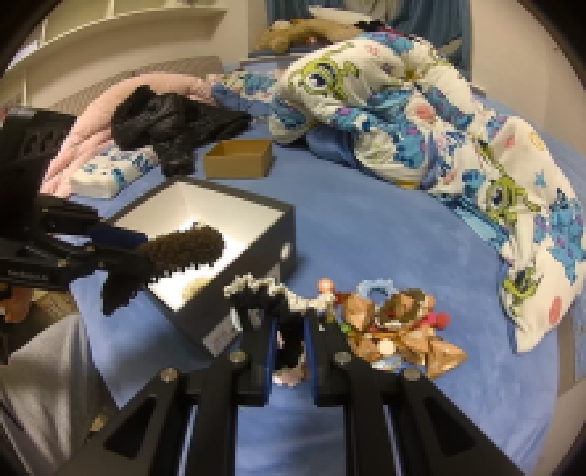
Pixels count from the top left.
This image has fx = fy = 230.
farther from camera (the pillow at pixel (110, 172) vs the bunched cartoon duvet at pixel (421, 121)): The pillow
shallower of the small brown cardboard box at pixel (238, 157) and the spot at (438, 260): The spot at (438, 260)
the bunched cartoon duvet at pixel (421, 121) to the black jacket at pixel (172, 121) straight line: 920 mm
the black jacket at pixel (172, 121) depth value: 722 mm
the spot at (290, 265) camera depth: 355 mm
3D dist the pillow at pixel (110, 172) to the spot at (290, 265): 790 mm
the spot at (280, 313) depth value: 109 mm
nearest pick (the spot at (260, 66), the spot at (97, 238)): The spot at (97, 238)
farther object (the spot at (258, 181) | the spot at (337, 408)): The spot at (258, 181)
